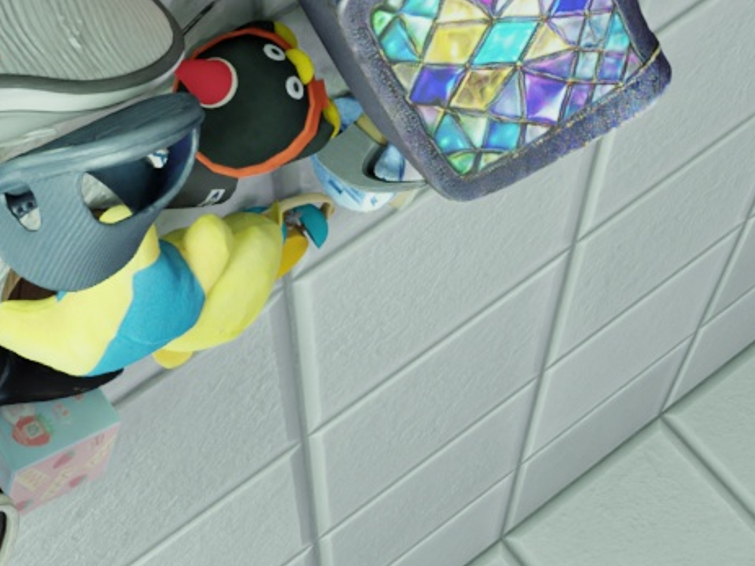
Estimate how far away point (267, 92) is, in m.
0.91
